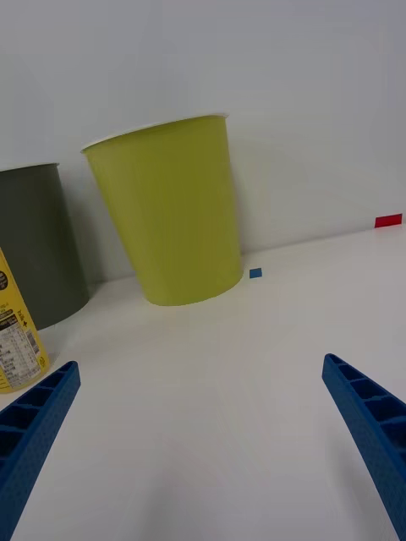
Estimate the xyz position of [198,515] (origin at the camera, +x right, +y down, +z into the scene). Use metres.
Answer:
(-0.002, 0.137, 0.184)

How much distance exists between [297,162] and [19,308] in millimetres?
460

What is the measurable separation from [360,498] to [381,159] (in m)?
0.518

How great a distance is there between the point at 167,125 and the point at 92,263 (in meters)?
0.358

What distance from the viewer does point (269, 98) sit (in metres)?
0.514

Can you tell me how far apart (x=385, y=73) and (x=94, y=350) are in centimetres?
56.8

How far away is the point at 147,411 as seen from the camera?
274mm

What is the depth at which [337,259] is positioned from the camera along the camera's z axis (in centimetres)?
48.9

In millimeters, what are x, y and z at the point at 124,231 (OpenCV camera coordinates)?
(-104, -54, 448)

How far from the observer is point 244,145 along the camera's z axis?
544 millimetres

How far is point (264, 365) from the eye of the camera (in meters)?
0.296

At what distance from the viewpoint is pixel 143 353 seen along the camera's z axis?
1.189ft

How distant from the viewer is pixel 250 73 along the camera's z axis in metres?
0.502

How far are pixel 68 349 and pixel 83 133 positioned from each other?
1.183 feet

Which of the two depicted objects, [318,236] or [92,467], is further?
[318,236]

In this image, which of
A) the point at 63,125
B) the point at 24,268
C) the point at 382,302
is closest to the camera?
the point at 382,302

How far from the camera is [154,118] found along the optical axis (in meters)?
0.538

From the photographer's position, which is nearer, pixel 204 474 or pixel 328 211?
pixel 204 474

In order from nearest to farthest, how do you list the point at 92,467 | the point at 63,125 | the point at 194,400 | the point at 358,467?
the point at 358,467
the point at 92,467
the point at 194,400
the point at 63,125

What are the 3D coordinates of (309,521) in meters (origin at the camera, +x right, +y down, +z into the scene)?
(0.055, 0.128, 0.168)

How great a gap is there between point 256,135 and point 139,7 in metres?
0.252

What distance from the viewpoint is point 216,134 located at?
0.413 metres
